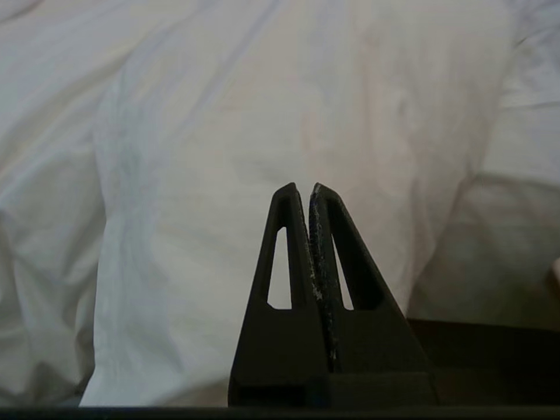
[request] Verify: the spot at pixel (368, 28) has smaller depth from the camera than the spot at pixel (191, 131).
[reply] No
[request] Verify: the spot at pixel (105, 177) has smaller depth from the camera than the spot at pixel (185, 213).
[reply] No
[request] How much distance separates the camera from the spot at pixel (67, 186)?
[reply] Around 0.327 m
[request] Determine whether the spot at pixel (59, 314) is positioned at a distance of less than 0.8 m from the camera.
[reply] Yes
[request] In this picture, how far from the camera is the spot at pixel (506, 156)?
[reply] Around 0.356 m
